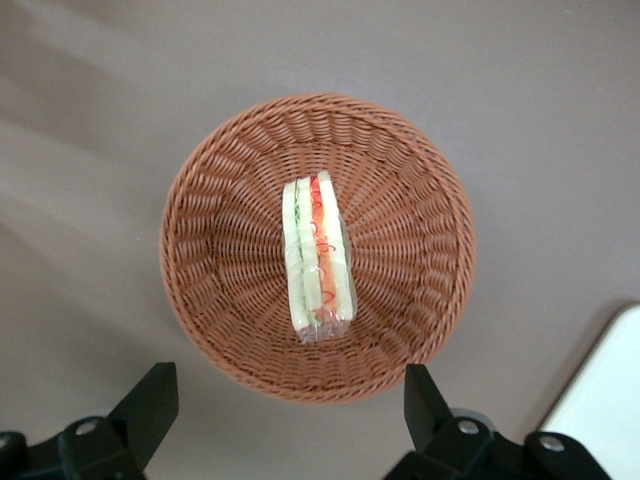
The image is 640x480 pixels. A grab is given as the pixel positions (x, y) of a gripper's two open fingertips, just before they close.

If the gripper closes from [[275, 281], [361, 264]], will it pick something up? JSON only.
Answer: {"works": true}

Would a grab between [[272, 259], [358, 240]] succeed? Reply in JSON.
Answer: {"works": true}

